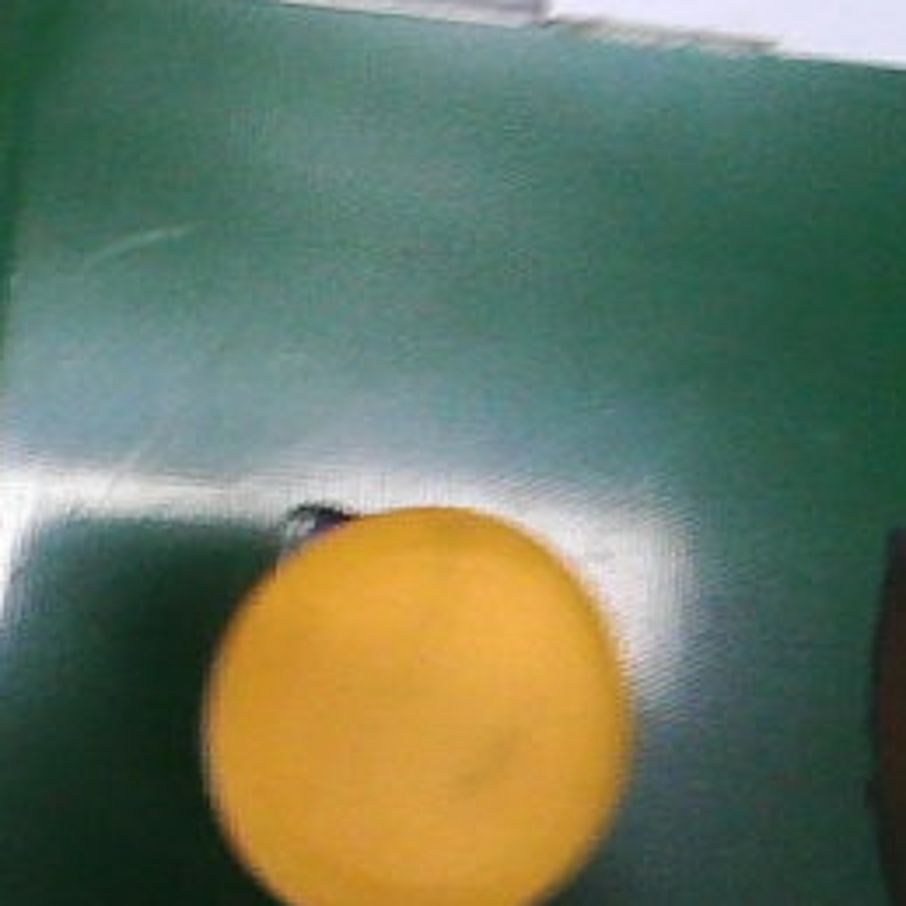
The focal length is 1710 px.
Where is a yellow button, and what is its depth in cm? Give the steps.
Pixel: (418, 722)
Endpoints: (201, 725), (634, 725)
Span in pixels = 634 - 201 = 433 px
Actual span: about 4.2 cm
Distance from the camera = focal length * actual span / span in pixels = 1710 * 4.2 / 433 = 16.6 cm
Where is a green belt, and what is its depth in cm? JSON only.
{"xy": [715, 400], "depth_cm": 23.6}
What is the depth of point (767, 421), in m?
0.24
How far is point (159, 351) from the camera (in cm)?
23.0
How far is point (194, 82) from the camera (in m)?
0.23
